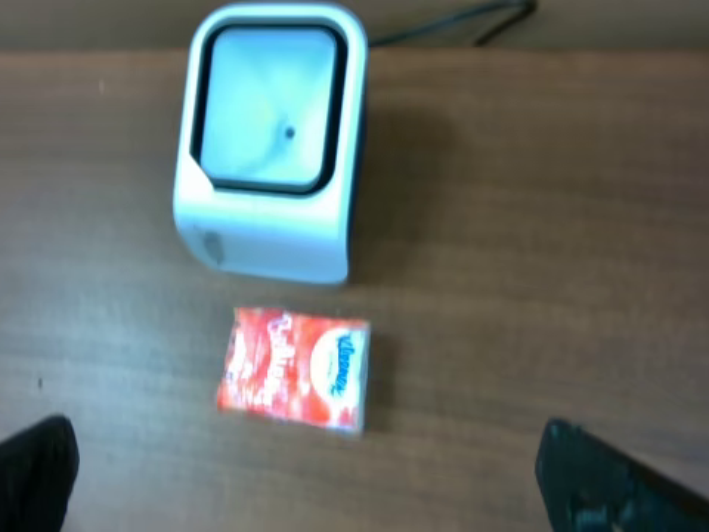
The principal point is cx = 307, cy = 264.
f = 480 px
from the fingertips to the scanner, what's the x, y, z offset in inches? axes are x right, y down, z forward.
(-0.6, -2.2, 5.2)
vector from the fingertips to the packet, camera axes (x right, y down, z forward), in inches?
(-0.3, 0.6, 5.4)
